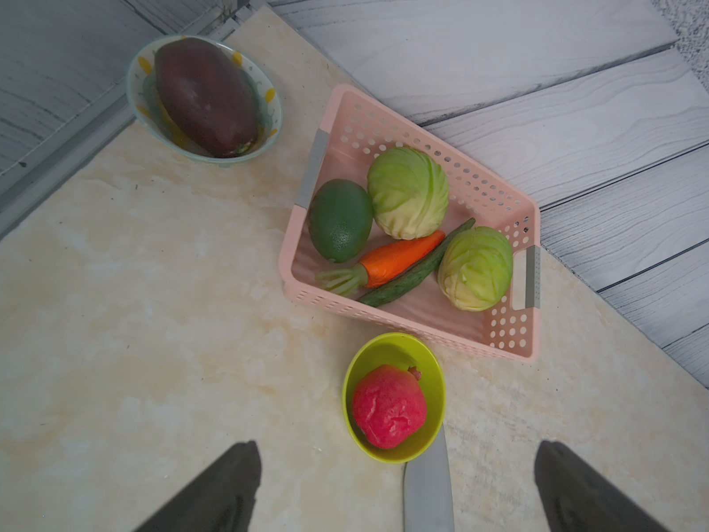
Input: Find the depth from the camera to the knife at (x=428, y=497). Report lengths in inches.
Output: approx. 12.0 inches
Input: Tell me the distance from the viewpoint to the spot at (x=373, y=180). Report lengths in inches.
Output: approx. 12.5 inches
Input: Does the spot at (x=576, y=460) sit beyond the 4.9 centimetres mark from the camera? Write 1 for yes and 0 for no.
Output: 1
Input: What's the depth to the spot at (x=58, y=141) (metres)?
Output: approx. 0.305 metres
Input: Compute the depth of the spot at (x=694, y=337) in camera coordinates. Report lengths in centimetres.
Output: approx. 50.4 centimetres
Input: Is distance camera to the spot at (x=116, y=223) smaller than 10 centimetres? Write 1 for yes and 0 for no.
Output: 0
